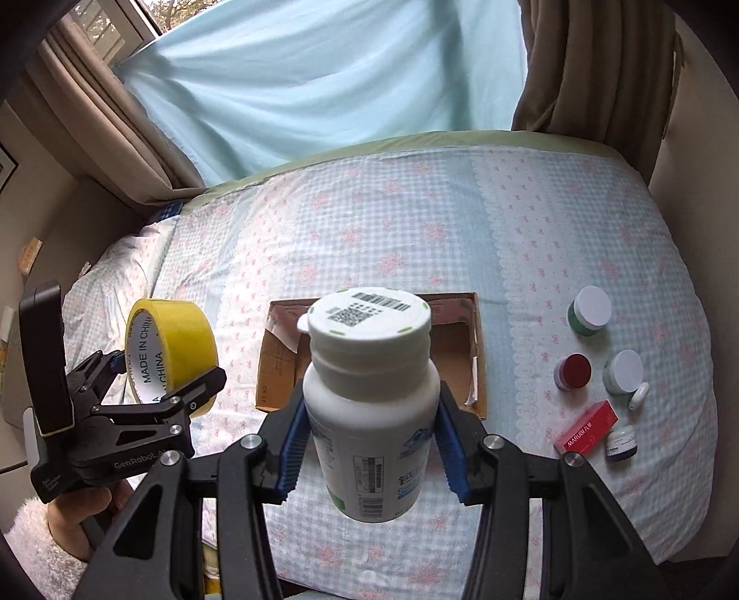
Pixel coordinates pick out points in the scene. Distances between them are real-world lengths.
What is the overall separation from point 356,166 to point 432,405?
0.69 m

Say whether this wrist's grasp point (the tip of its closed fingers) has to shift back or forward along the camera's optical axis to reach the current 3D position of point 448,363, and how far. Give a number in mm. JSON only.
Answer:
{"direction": "forward", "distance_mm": 296}

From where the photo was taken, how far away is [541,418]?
356mm

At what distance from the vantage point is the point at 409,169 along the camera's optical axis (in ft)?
1.96

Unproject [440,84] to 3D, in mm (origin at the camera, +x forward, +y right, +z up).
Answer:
(646, 219, 729)

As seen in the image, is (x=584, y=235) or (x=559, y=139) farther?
(x=559, y=139)

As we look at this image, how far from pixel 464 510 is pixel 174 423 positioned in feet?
1.30

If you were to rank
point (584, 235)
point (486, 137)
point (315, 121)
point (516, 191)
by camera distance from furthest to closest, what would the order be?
point (315, 121), point (486, 137), point (516, 191), point (584, 235)

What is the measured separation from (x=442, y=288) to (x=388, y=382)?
414 millimetres

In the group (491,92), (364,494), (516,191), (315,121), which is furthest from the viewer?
(315,121)

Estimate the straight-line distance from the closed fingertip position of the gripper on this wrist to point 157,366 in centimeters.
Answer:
20.5

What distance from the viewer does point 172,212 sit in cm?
84.0

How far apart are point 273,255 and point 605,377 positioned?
0.71 metres

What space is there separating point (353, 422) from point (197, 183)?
1.31m

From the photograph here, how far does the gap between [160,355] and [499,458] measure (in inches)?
10.46

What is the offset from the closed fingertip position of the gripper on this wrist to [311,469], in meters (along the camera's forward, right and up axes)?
(0.283, -0.097, -0.215)

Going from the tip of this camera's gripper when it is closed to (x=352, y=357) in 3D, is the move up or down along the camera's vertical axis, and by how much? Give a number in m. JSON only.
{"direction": "up", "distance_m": 0.025}

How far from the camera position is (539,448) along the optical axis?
1.108ft

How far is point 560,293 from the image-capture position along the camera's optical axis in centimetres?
41.1

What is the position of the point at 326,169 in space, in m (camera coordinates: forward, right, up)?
(0.673, -0.116, 0.390)

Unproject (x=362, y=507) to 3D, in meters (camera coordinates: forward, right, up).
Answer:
(0.104, -0.003, -0.083)

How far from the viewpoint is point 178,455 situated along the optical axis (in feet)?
0.20

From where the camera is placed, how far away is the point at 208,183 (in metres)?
1.08

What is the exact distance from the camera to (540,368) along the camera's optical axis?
0.39m

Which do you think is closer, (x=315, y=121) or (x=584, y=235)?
(x=584, y=235)

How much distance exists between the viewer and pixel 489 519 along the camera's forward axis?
0.152 ft

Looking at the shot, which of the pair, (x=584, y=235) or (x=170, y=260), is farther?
(x=170, y=260)
